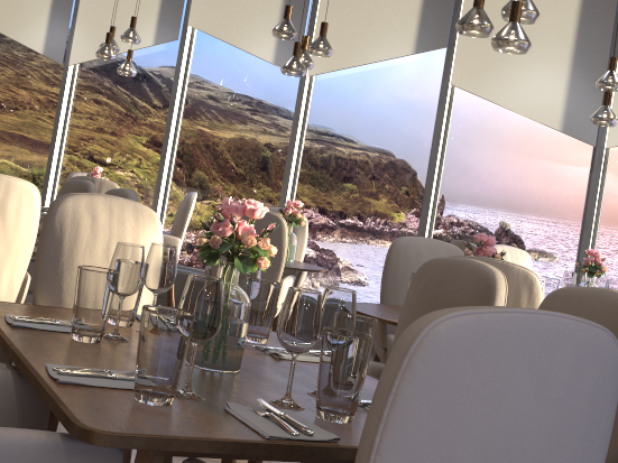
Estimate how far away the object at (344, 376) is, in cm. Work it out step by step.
Endpoints: (358, 315), (340, 423)
Real size ≈ 22.1 cm
Apparent size = √((358 − 340)² + (423 − 315)²) = 109 px
Focal length ≈ 990 px
Depth = focal length × real size / apparent size = 990 × 22.1 / 109 = 200.7 cm
